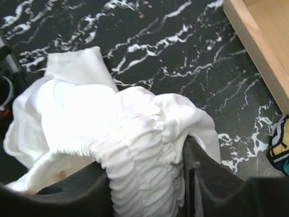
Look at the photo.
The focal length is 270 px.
> whats the distance to the elastic waistband at pixel (147, 174) from the gripper fingers
1.6 in
